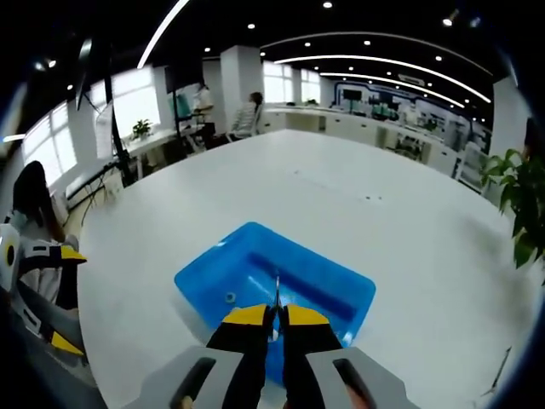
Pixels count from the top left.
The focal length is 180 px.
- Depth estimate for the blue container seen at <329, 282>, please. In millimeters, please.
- approximately 178 mm
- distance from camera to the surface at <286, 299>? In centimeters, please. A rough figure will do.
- approximately 19 cm
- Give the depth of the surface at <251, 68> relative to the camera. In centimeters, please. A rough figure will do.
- approximately 301 cm
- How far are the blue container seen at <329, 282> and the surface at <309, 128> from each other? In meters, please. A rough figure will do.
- approximately 3.74 m
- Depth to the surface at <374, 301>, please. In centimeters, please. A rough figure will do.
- approximately 18 cm
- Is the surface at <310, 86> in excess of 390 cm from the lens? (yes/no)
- yes
